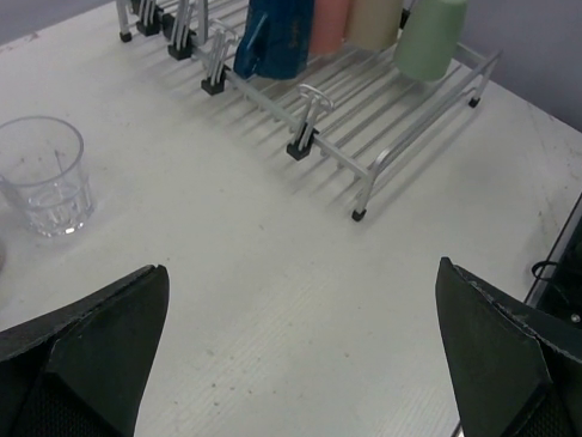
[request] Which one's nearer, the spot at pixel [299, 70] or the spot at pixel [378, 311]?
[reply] spot at pixel [378, 311]
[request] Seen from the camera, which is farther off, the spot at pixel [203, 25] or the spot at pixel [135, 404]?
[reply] spot at pixel [203, 25]
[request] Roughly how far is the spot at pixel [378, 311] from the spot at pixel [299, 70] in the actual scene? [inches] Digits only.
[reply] 12
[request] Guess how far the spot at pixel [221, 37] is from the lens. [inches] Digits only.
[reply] 20
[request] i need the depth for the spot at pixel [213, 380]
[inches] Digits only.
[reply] 16
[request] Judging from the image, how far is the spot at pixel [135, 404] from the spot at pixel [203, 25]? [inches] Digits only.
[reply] 19
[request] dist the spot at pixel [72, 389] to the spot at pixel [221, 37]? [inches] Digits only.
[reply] 19
